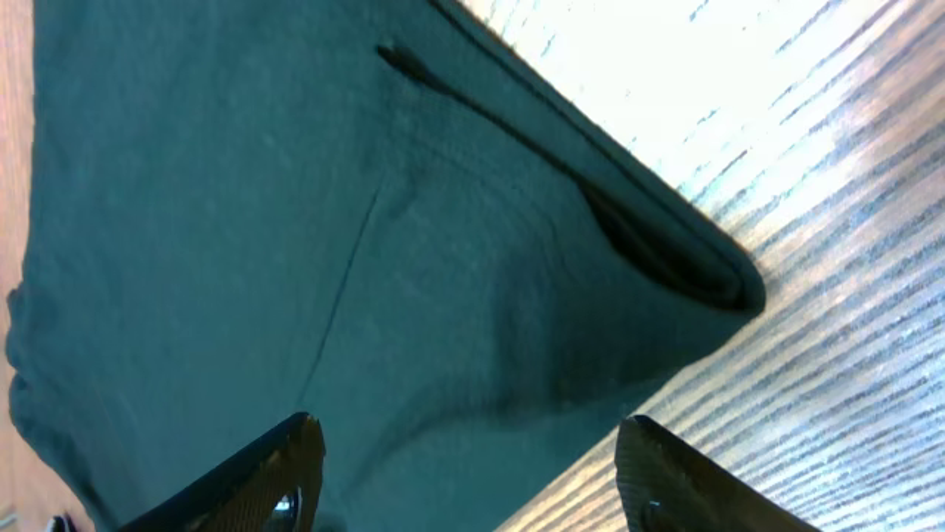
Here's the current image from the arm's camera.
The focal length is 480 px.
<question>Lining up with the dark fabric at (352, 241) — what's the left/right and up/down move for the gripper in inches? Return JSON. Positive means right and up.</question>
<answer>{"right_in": -1.8, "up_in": 0.1}</answer>
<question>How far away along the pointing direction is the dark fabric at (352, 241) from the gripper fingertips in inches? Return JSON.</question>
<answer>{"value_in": 3.9}</answer>
